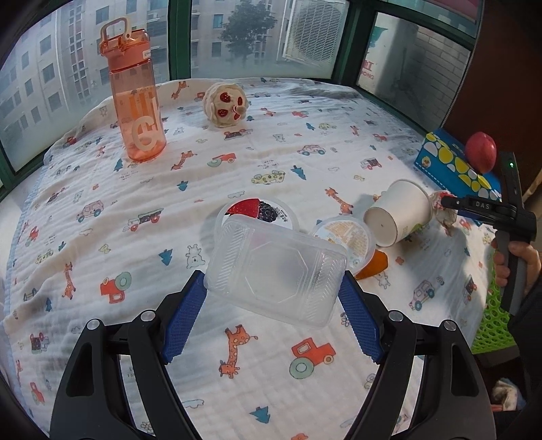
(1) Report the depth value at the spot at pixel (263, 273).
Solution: about 12.0 cm
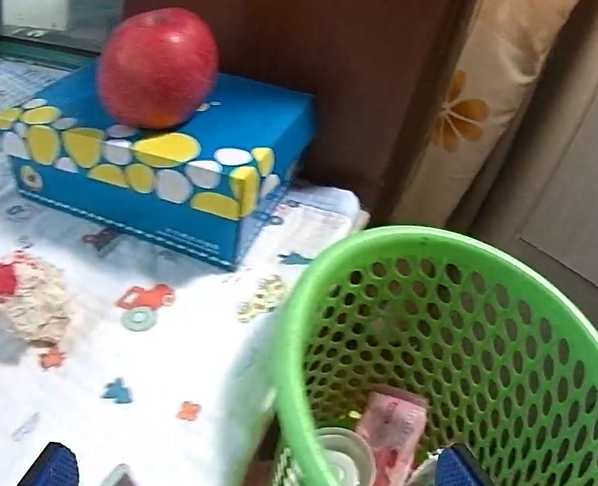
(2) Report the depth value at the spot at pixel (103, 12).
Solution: about 91.2 cm
